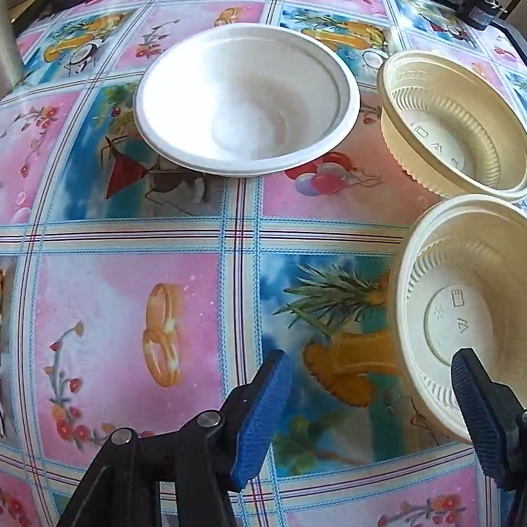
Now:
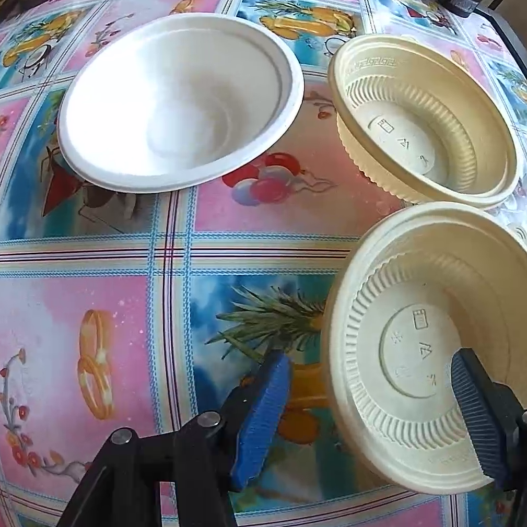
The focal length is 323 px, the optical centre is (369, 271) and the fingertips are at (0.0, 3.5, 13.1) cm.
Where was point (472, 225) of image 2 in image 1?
[500, 215]
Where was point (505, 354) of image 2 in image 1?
out of view
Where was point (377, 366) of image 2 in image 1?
[422, 337]
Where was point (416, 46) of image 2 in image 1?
[445, 61]
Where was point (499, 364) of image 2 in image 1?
[524, 342]
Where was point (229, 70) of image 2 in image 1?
[287, 77]
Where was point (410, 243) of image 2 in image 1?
[450, 229]
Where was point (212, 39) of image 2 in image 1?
[270, 48]
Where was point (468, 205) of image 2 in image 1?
[497, 197]
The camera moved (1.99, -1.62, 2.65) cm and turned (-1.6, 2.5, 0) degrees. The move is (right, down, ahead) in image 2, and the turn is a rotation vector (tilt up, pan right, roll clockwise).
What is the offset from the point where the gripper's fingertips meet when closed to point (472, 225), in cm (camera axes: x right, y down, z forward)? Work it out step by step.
Match in image 1: (500, 215)
Lens distortion: too large to triangulate
Estimated depth ~ 16.4 cm
Right of the camera ~ 5.4 cm
Down from the camera ~ -2.4 cm
Offset = (right, down, depth) - fingertips = (5.4, -2.4, 16.4) - (0.0, 3.5, 13.1) = (5.4, -5.9, 3.3) cm
Between the fingers? no
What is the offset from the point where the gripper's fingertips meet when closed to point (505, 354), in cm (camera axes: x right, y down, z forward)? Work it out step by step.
Match in image 1: out of view, so can't triangulate
Estimated depth ~ 18.8 cm
Right of the camera ~ 8.7 cm
Down from the camera ~ 5.3 cm
Offset = (right, down, depth) - fingertips = (8.7, 5.3, 18.8) - (0.0, 3.5, 13.1) = (8.7, 1.8, 5.7) cm
Between the fingers? no
